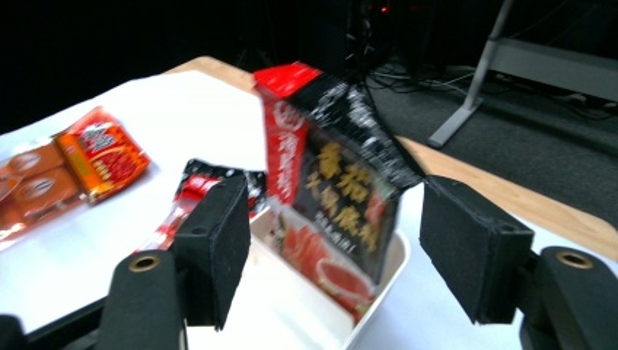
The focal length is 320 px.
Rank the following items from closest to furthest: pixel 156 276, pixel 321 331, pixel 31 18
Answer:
1. pixel 156 276
2. pixel 321 331
3. pixel 31 18

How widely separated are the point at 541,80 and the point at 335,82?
166.2 centimetres

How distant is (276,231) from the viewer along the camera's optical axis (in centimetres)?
30.2

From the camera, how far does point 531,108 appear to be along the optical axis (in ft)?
5.626

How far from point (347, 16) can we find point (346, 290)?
1.580 metres

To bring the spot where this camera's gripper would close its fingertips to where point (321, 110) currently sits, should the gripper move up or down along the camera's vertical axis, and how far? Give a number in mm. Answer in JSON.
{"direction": "up", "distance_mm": 43}

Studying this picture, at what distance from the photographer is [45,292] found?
31.2 centimetres

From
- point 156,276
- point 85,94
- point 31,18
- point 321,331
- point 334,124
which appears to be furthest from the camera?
point 85,94

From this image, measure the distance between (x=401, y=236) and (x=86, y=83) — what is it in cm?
141.6

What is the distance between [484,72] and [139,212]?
163.3cm

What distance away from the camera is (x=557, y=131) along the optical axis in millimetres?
1569

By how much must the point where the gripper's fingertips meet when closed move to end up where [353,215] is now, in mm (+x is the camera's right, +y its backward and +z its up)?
(20, -89, -19)

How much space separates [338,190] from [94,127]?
46.0 centimetres

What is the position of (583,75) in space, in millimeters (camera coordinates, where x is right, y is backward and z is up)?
(1155, -1320, 419)

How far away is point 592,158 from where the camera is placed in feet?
4.686

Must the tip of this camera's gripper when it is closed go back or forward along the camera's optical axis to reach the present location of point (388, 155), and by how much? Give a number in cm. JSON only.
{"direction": "forward", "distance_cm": 3.3}

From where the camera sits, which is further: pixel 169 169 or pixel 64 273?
pixel 169 169

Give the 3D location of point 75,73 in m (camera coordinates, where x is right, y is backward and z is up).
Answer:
(-0.876, -1.180, 0.380)

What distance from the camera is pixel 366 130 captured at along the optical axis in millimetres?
158

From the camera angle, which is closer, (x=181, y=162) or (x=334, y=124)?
(x=334, y=124)

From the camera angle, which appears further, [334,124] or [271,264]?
[271,264]

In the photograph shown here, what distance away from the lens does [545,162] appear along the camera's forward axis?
141.5 cm

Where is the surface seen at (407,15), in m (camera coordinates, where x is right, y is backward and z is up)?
(0.557, -1.774, 0.899)

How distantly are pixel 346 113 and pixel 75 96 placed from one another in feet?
4.646

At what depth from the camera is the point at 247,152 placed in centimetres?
46.0

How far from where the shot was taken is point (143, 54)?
4.428 feet

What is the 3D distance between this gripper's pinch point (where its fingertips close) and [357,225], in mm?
95
